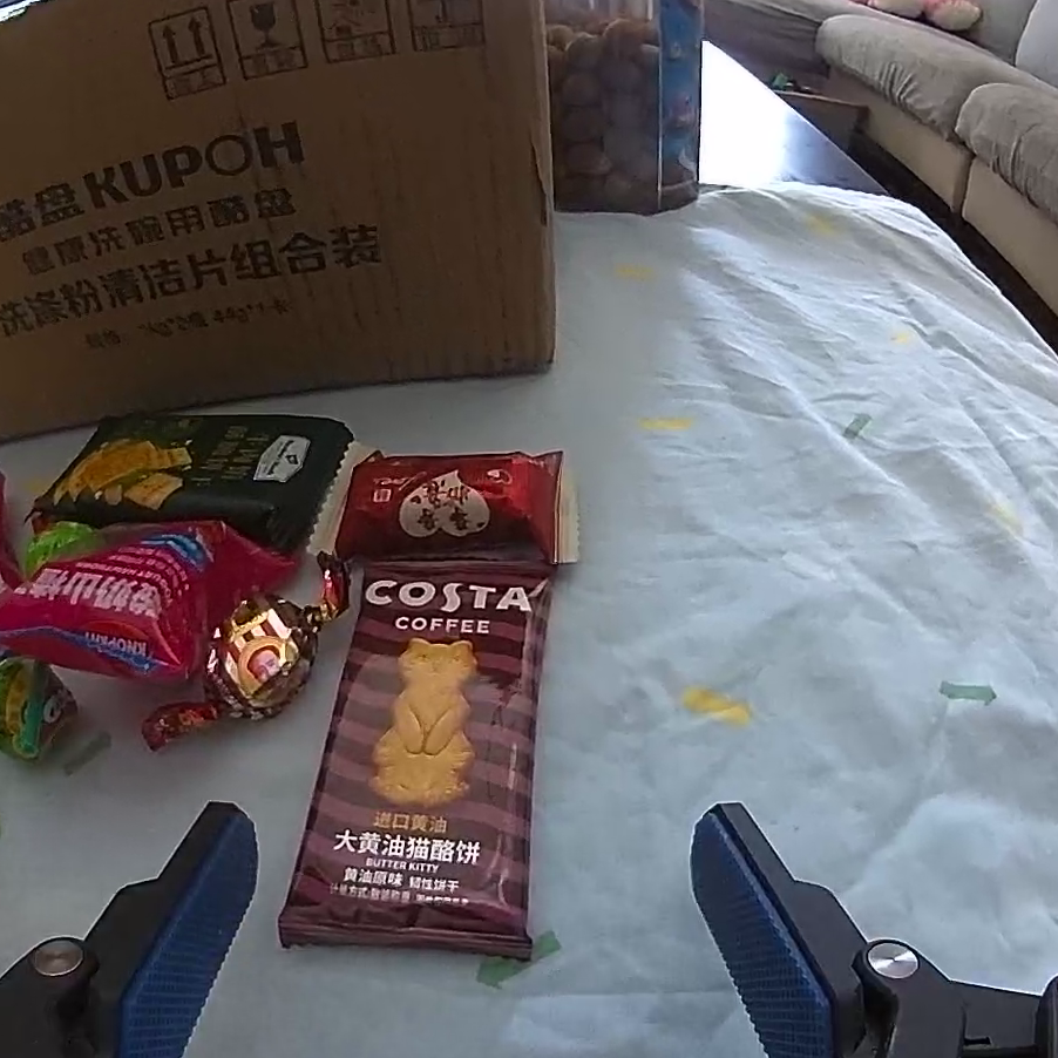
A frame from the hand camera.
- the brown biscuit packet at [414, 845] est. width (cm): 4
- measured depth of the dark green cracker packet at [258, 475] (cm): 18
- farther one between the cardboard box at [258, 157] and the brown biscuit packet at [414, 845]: cardboard box
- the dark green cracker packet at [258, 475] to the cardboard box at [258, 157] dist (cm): 9
